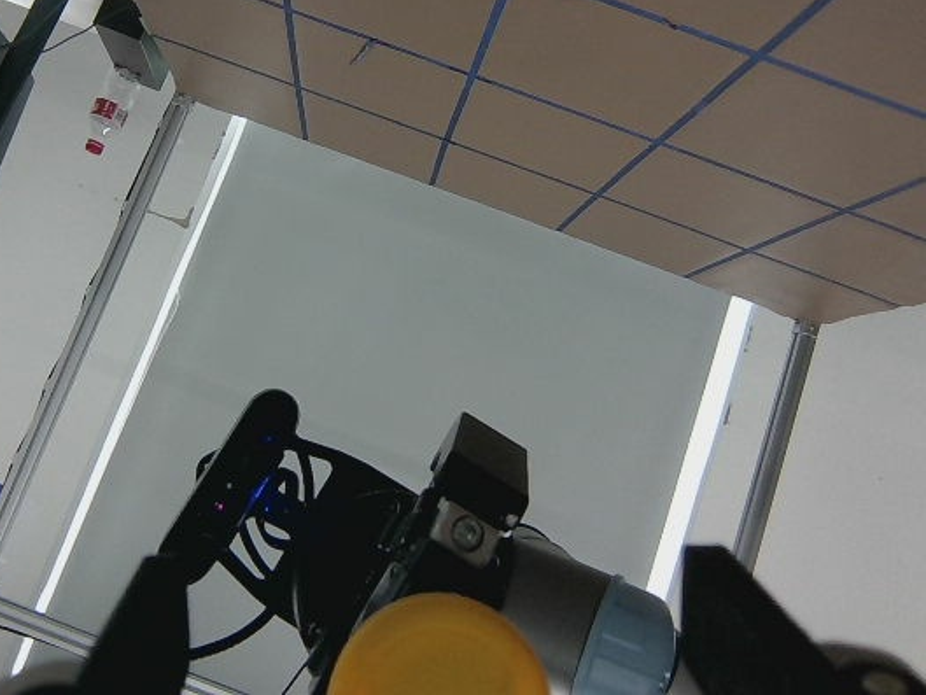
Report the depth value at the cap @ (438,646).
15.1 cm from the camera.
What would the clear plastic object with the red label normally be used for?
It is normally used for holding a drink.
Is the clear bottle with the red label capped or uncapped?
Capped
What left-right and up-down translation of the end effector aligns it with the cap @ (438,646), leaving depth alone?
Roughly 0.1 cm right and 1.0 cm down.
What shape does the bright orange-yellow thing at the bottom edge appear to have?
Round, like a dome
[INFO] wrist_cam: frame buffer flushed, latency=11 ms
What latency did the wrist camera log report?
The log reported a latency of 11 ms.
